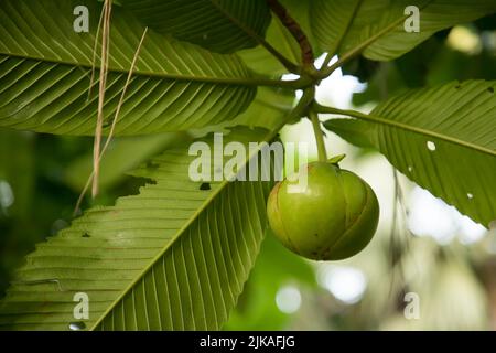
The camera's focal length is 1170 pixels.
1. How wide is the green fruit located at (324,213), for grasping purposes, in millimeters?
Around 87 mm, I'd say.
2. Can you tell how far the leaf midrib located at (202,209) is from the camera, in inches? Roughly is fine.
Looks like 38 in.
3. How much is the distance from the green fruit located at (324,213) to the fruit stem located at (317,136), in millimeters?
About 93 mm.
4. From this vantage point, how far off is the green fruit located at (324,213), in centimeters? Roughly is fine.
I'd say 92 cm.
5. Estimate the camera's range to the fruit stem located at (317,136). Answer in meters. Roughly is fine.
0.98 m, roughly.
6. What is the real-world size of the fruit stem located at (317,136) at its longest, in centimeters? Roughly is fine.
It's about 5 cm long.
